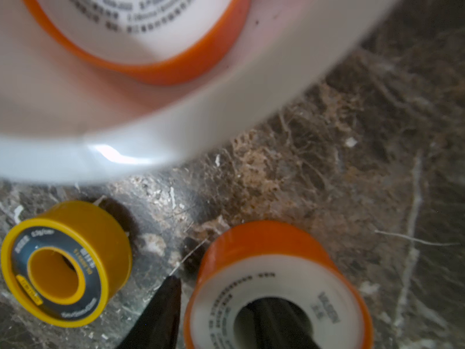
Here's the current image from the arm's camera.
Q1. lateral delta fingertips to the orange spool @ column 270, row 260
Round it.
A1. Just about 0.02m to the right.

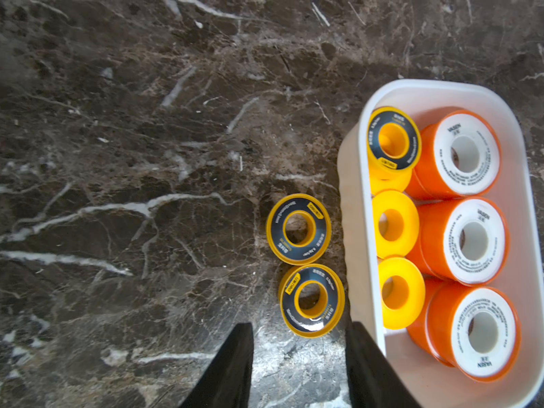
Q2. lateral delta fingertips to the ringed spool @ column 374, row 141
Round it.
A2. Just about 0.06m to the right.

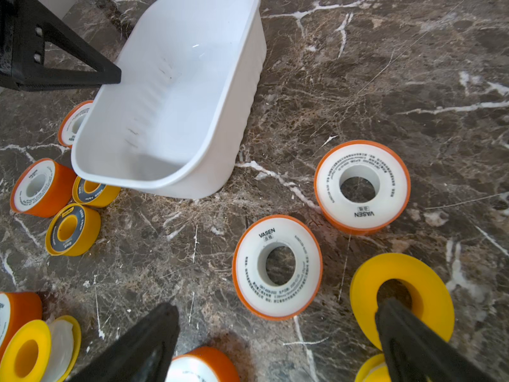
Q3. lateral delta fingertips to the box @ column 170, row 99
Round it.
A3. Just about 0.15m to the left.

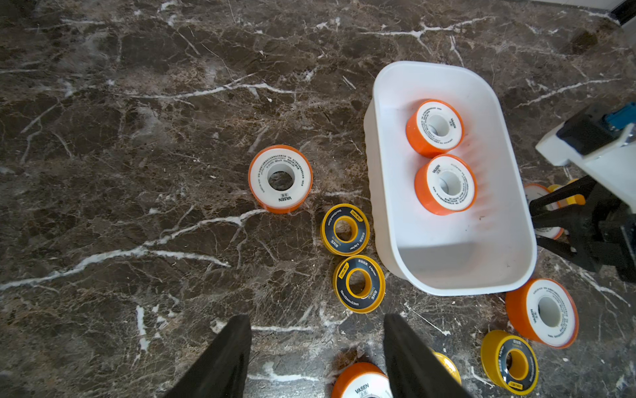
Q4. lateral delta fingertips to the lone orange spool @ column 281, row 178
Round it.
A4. Just about 0.04m to the left.

